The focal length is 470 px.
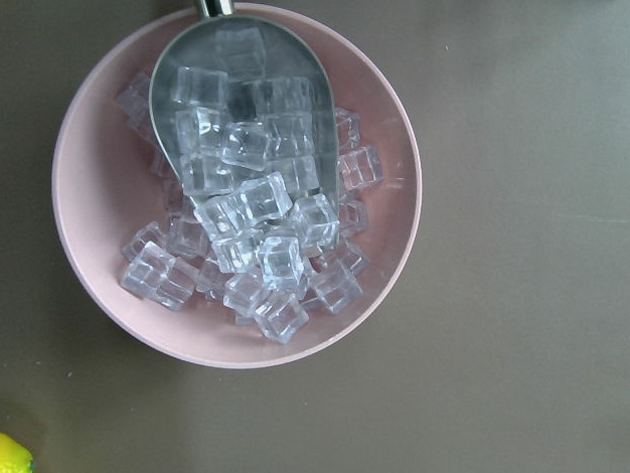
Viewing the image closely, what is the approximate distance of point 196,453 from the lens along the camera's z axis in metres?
0.361

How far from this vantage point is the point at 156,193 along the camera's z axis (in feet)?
1.068

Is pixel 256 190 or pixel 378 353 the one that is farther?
pixel 378 353

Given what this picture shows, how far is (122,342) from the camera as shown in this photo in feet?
1.142

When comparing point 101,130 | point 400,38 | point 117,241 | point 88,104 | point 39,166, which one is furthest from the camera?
point 400,38

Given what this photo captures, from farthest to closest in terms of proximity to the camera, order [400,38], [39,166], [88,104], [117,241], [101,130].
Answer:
[400,38]
[39,166]
[117,241]
[101,130]
[88,104]

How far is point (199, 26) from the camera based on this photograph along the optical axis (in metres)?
0.230

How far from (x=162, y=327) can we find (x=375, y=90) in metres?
0.187

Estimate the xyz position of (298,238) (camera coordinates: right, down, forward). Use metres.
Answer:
(-0.010, 0.001, 0.271)

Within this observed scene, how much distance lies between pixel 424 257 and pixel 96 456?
0.294 m

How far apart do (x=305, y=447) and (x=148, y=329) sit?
0.589 feet

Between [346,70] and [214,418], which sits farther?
[214,418]

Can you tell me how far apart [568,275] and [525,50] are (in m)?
0.186

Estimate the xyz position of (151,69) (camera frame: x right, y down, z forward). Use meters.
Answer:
(-0.095, -0.097, 0.270)

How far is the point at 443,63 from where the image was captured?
36.0cm

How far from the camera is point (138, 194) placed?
31.3 centimetres

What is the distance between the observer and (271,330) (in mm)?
285

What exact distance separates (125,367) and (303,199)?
19.8 cm

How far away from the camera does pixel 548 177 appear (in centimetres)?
37.7

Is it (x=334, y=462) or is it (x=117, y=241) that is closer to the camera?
(x=117, y=241)

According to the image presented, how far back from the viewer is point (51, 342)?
1.122 feet

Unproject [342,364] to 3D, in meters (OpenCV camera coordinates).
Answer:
(0.022, 0.102, 0.370)

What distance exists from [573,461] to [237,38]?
42.8cm
